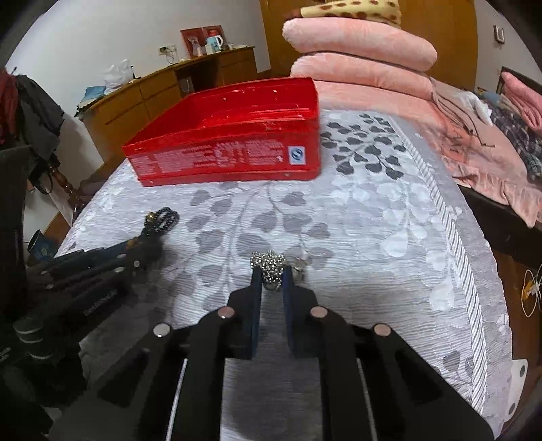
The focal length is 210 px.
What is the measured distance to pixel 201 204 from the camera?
0.684ft

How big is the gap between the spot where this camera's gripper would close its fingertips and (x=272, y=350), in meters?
0.046

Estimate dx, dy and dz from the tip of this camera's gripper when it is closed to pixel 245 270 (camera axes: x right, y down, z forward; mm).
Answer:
(-21, -1, 23)

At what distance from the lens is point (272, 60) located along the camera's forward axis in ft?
9.894

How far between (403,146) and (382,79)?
2.076ft

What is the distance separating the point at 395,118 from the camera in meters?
0.305

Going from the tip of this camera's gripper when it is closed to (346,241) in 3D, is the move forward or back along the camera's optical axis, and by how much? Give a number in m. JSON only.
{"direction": "forward", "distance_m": 0.026}

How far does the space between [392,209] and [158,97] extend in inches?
71.08

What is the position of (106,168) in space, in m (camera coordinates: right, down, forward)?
(-1.493, -0.490, 1.384)

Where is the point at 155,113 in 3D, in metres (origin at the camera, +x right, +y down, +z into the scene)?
(-0.938, -0.876, 1.312)

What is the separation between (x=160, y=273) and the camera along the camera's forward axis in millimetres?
158

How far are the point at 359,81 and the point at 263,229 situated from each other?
82.9 cm

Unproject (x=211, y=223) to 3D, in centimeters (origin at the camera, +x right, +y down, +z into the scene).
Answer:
(-5.6, 0.1, 18.9)

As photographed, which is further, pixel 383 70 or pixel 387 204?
pixel 383 70

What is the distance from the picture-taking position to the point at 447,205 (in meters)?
0.161

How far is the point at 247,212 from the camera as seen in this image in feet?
0.629

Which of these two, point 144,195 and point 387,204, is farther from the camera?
point 144,195

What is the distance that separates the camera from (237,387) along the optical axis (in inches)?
3.78

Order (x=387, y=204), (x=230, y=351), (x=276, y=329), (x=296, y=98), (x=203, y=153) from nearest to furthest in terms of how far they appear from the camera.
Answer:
(x=230, y=351) → (x=276, y=329) → (x=387, y=204) → (x=203, y=153) → (x=296, y=98)

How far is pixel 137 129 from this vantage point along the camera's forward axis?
1.225 m

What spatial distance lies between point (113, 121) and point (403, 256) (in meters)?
1.676

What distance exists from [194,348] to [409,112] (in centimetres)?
77.1

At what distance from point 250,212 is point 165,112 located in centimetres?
25.9

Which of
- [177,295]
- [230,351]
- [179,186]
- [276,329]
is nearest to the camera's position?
[230,351]

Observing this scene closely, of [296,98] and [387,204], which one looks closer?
[387,204]

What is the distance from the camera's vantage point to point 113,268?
0.098 metres

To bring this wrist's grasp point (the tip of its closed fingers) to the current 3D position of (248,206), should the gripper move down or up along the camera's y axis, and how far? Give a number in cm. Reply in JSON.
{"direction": "up", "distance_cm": 5.2}
